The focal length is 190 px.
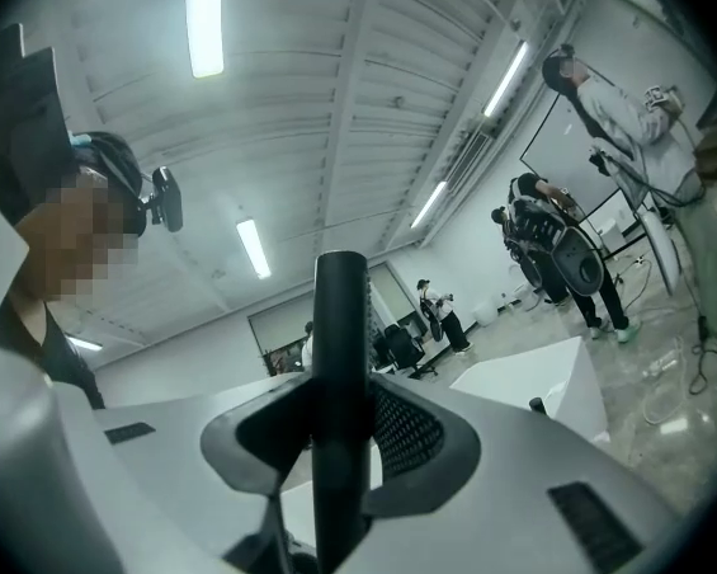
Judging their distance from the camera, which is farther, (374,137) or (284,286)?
(284,286)

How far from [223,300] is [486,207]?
5.199 metres

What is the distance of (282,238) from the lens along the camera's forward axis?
2532 mm

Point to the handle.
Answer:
(340, 358)

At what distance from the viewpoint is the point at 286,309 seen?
3627 millimetres

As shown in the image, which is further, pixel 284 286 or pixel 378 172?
pixel 284 286

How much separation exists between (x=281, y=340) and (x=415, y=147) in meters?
3.859

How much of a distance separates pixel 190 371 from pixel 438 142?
17.878 feet

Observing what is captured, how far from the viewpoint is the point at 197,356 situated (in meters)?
2.694

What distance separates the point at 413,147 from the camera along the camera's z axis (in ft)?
7.344

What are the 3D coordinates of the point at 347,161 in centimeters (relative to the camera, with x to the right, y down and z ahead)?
(-11.7, -144.8, 196.8)

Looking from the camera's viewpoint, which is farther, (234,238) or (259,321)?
(259,321)

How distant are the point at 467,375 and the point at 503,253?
134.93 inches

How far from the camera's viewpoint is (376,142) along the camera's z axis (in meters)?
1.907

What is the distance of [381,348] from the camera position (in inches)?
149.97

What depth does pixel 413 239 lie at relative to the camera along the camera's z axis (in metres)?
4.891

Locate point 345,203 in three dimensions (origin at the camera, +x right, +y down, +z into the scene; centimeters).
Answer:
(-17.5, -119.9, 261.2)

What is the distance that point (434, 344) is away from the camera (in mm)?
3904
